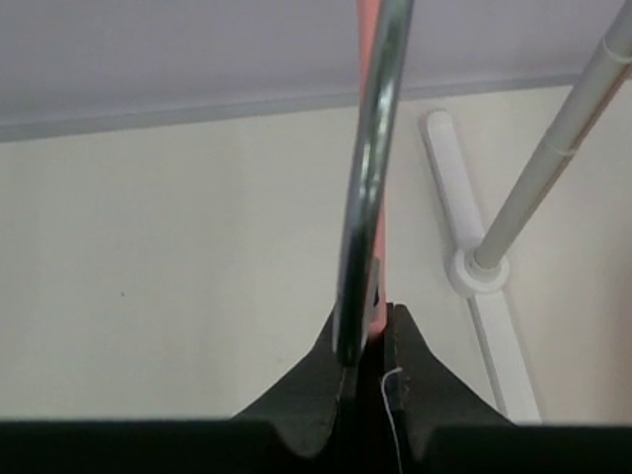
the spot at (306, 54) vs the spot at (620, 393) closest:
spot at (620, 393)
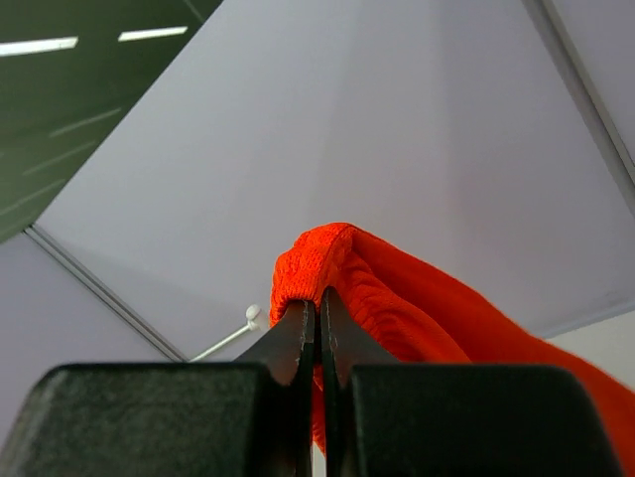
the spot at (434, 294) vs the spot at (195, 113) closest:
spot at (434, 294)
